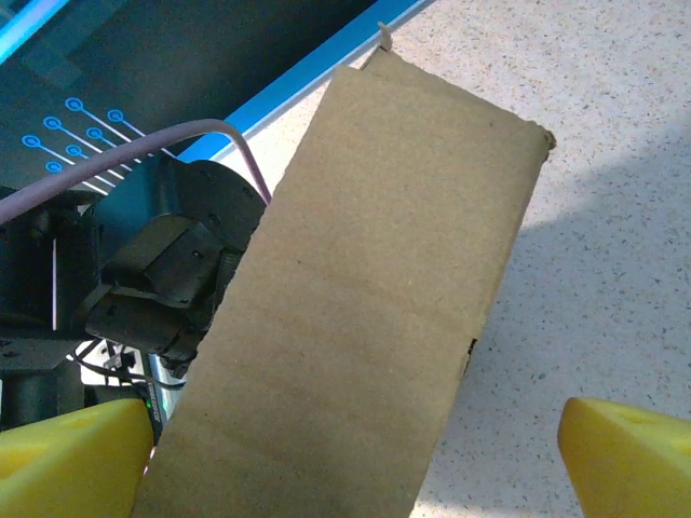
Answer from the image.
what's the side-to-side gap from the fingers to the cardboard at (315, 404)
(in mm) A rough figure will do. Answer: Just about 8 millimetres to the left.
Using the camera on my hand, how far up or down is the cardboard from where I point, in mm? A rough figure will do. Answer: 7 millimetres up in the tool frame.
